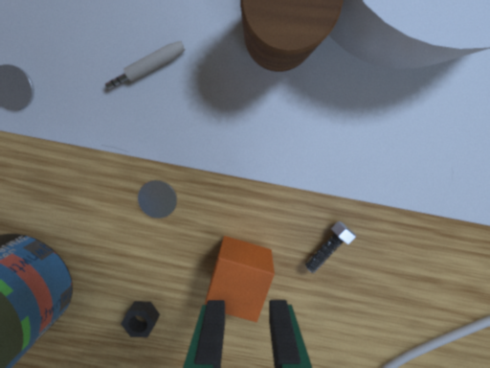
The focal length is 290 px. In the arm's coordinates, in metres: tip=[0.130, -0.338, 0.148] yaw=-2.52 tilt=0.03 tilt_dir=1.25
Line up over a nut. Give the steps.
Nut: at (138, 325)
Going straight down, the gripper lands at: (249, 234)
Offset right in the image: about -0.073 m
Offset up in the image: about -0.062 m
Image right, in the arm's axes = (cos(yaw), sin(yaw)) = (cos(-2.52), sin(-2.52)) = (-0.813, -0.582)
Image up, in the arm's axes = (-sin(yaw), cos(yaw)) = (0.582, -0.813)
Move = offset right * image right + offset up * image up = -0.073 * (-0.813, -0.582) + (-0.062) * (0.582, -0.813) = (0.023, 0.093) m
Goal = tip + move = (0.130, -0.338) + (0.023, 0.093) = (0.153, -0.245) m
Length of the move = sqrt(0.023^2 + 0.093^2) = 0.096 m
Lined up before moving (within 0.02 m)? 0.096 >= 0.02, so no
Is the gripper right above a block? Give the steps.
Block: at (241, 278)
Going straight down, the gripper lands at: (249, 234)
Offset right in the image: about -0.004 m
Offset up in the image: about -0.012 m
Image right, in the arm's axes = (cos(yaw), sin(yaw)) = (cos(-2.52), sin(-2.52)) = (-0.813, -0.582)
Image up, in the arm's axes = (-sin(yaw), cos(yaw)) = (0.582, -0.813)
Move = offset right * image right + offset up * image up = -0.004 * (-0.813, -0.582) + (-0.012) * (0.582, -0.813) = (-0.004, 0.012) m
Goal = tip + move = (0.130, -0.338) + (-0.004, 0.012) = (0.126, -0.326) m
Length of the move = sqrt((-0.004)^2 + 0.012^2) = 0.013 m
Lined up (within 0.02 m)? 0.013 < 0.02, so yes
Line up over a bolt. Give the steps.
Bolt: at (330, 246)
Going straight down, the gripper lands at: (249, 234)
Offset right in the image: about 0.048 m
Offset up in the image: about -0.004 m
Image right, in the arm's axes = (cos(yaw), sin(yaw)) = (cos(-2.52), sin(-2.52)) = (-0.813, -0.582)
Image up, in the arm's axes = (-sin(yaw), cos(yaw)) = (0.582, -0.813)
Move = offset right * image right + offset up * image up = 0.048 * (-0.813, -0.582) + (-0.004) * (0.582, -0.813) = (-0.041, -0.025) m
Goal = tip + move = (0.130, -0.338) + (-0.041, -0.025) = (0.089, -0.363) m
Length of the move = sqrt((-0.041)^2 + (-0.025)^2) = 0.048 m
Lined up before moving (within 0.02 m)? 0.048 >= 0.02, so no
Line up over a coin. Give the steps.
Coin: at (157, 198)
Going straight down, the gripper lands at: (249, 234)
Offset right in the image: about -0.054 m
Offset up in the image: about 0.023 m
Image right, in the arm's axes = (cos(yaw), sin(yaw)) = (cos(-2.52), sin(-2.52)) = (-0.813, -0.582)
Image up, in the arm's axes = (-sin(yaw), cos(yaw)) = (0.582, -0.813)
Move = offset right * image right + offset up * image up = -0.054 * (-0.813, -0.582) + 0.023 * (0.582, -0.813) = (0.057, 0.013) m
Goal = tip + move = (0.130, -0.338) + (0.057, 0.013) = (0.187, -0.325) m
Length of the move = sqrt(0.057^2 + 0.013^2) = 0.058 m
Lined up before moving (within 0.02 m)? 0.058 >= 0.02, so no
